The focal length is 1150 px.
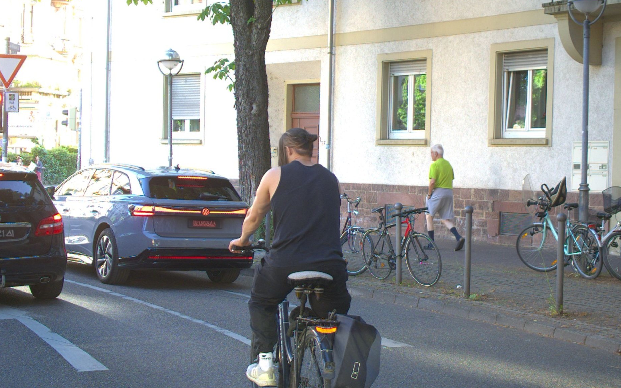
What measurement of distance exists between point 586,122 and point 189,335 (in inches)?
412

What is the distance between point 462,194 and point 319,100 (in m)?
7.54

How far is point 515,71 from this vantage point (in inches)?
800

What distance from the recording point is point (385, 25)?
2283 cm

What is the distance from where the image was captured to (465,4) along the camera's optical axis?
2109 cm

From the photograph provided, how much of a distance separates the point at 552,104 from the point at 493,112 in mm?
1053

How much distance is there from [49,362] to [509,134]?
42.6 feet

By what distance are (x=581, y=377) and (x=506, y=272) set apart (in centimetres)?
688

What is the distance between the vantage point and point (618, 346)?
10076 millimetres

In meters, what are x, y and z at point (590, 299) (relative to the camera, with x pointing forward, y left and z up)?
(12.98, -3.16, -1.18)

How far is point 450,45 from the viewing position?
70.3 ft

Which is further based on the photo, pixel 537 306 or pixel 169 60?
pixel 169 60

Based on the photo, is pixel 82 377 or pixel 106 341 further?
pixel 106 341

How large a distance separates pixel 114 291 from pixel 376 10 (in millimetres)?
11103

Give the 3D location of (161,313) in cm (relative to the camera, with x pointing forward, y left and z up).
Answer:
(1185, 154, -122)

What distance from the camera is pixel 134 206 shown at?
14162 millimetres

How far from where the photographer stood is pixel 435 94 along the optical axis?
70.9ft

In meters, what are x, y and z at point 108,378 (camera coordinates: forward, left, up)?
(8.28, 1.45, -1.32)

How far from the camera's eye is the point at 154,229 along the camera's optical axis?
45.5 ft

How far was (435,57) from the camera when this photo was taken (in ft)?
71.2

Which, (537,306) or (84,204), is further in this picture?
(84,204)

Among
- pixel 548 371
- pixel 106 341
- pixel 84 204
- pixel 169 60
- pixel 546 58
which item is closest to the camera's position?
pixel 548 371

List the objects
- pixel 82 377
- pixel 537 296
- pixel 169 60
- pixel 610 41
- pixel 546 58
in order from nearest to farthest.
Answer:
pixel 82 377 → pixel 537 296 → pixel 610 41 → pixel 546 58 → pixel 169 60
